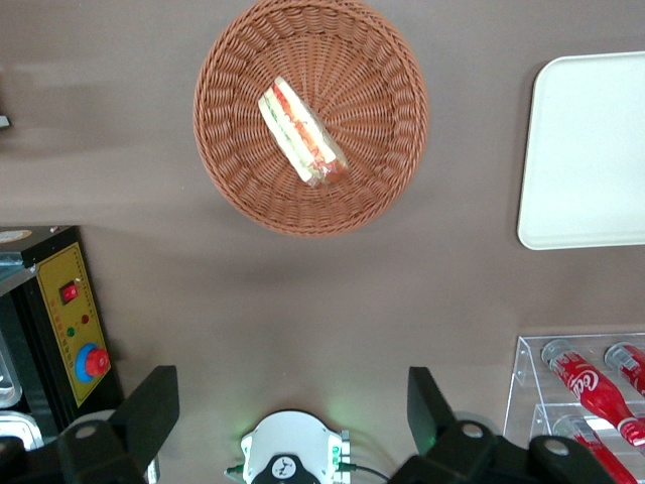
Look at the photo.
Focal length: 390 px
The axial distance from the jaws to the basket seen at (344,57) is 376 mm.
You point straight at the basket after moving 38 mm right and 235 mm up.
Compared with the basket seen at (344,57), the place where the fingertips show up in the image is lower.
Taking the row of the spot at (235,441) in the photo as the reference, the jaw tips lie above it.
